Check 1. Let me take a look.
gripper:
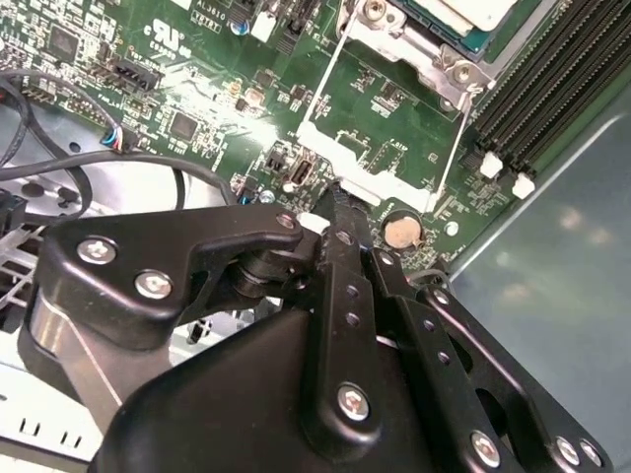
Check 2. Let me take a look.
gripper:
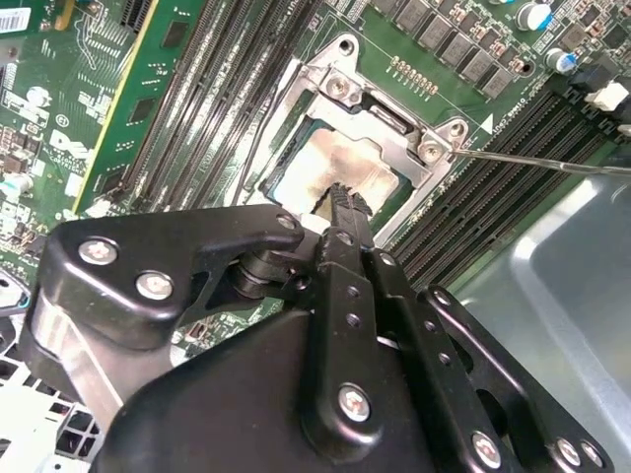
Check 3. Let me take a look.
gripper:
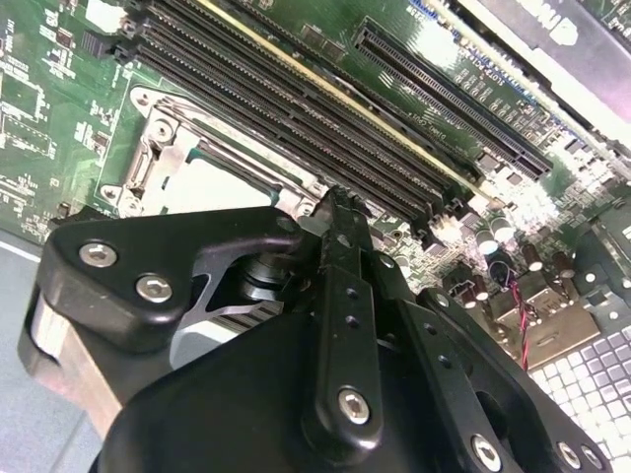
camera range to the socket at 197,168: 0.165 m.
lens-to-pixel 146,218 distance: 0.084 m.
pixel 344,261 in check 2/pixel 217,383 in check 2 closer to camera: Pixel 217,383 in check 2.
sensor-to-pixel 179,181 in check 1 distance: 0.204 m.
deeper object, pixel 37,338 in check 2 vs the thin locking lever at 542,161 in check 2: The thin locking lever at 542,161 in check 2.
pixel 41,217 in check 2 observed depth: 0.187 m.
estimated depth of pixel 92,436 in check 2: 0.230 m.
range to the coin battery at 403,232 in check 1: 0.209 m.
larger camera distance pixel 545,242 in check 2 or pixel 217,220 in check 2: Pixel 545,242 in check 2.
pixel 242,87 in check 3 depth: 0.146 m.
